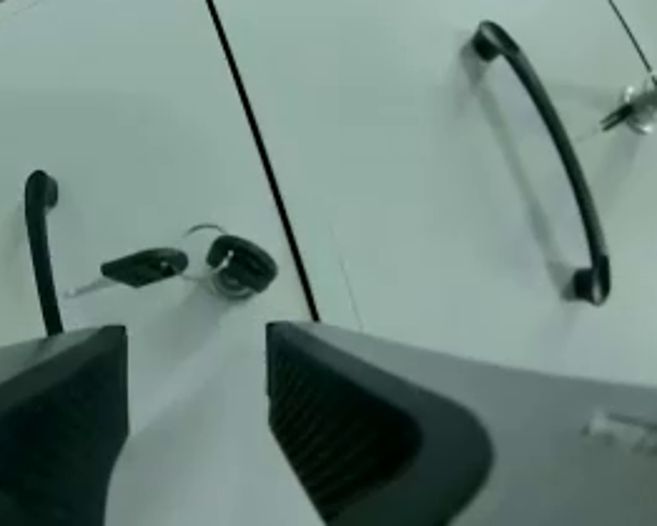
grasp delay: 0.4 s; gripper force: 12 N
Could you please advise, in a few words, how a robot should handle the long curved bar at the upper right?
Grip mid-bar and pull gently.

What is the distance between the spot at pixel (267, 206) and the slim curved black handle at pixel (41, 251), measured point to point? Measure in cm. Round it.
8 centimeters.

So how far away from us is the spot at pixel (94, 78) in this picture? Measure in cm. Round it.
11 centimeters.

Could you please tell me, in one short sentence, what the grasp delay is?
The grasp delay is 0.4 s.

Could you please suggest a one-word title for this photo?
Cabinet

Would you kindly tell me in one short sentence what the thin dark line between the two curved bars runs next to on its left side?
The thin dark line runs next to a key in a lock.

Is the spot at pixel (28, 11) in excess of 5 centimeters from the lens?
Yes.

What's the camera's distance to the spot at pixel (397, 326)? Measure in cm. Round it.
14 centimeters.

